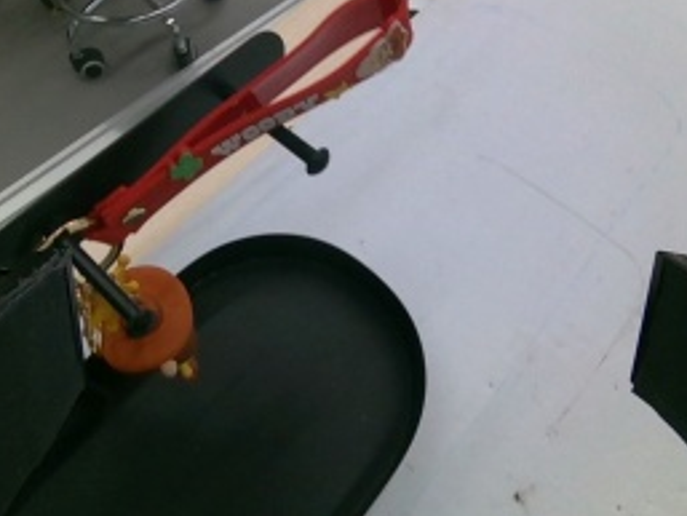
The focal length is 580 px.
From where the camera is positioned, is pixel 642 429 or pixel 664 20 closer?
pixel 642 429

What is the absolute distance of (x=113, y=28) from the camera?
124.6cm

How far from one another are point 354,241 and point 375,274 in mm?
45

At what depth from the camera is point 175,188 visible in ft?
0.529

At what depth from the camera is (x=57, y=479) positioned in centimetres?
29.0

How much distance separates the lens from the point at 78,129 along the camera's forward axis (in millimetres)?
1134

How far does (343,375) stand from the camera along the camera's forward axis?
1.071ft

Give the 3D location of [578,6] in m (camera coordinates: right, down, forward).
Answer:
(0.183, -0.197, 0.462)

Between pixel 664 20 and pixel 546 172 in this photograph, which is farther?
pixel 664 20

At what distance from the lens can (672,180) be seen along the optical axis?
0.401 m

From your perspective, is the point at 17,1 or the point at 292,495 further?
the point at 17,1

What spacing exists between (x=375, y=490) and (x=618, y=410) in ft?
0.473

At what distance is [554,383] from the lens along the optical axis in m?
0.337

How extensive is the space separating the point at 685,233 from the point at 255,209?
27.4 cm

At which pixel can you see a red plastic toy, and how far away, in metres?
(268, 118), 0.157 metres

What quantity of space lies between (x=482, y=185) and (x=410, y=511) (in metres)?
0.204

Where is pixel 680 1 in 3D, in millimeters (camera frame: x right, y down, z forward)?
(266, -204, 473)

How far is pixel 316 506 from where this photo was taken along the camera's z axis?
29.8cm
